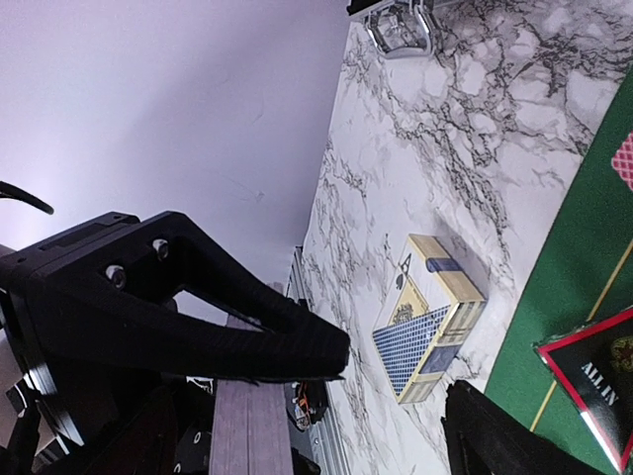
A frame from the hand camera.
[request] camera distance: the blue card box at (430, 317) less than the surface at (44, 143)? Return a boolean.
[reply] true
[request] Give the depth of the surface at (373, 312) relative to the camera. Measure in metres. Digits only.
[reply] 0.293
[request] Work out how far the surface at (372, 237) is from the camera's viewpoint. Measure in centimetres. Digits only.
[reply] 30.9
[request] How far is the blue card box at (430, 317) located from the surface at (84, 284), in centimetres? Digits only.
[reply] 16.3
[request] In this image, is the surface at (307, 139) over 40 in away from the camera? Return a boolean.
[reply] false
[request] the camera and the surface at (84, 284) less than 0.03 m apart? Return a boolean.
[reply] false
